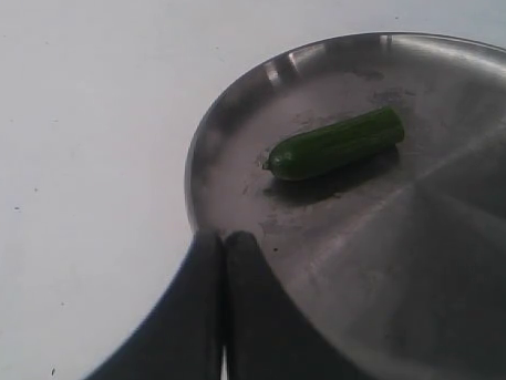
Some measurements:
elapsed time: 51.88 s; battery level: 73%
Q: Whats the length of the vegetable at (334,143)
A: about 8.6 cm
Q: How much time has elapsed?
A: The elapsed time is 51.88 s.
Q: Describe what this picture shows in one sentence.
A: A dark green cucumber, cut at one end, lies in a round grey metal pan or tray on a white surface, with dark gripper fingers at the bottom of the view.
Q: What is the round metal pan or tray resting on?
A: The round metal pan or tray is resting on a white surface.
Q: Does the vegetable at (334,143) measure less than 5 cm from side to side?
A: yes
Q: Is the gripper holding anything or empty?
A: It looks empty.
